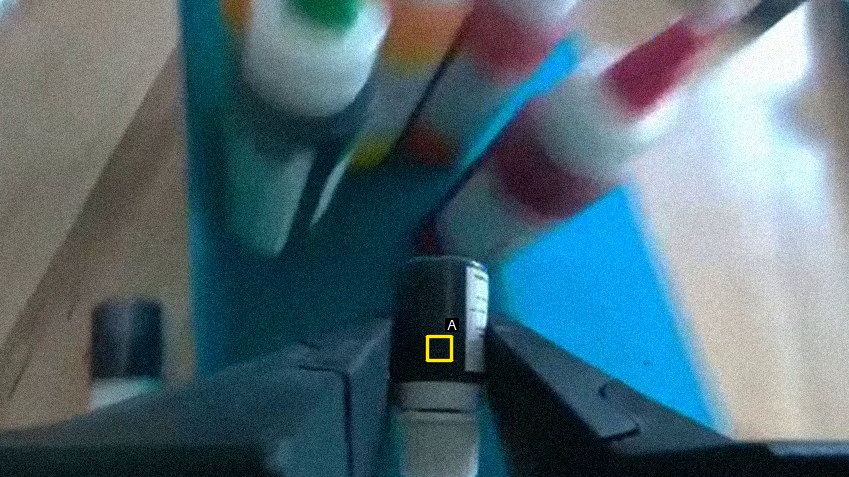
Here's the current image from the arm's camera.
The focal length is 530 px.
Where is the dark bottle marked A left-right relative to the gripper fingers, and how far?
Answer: Left 0.002 m
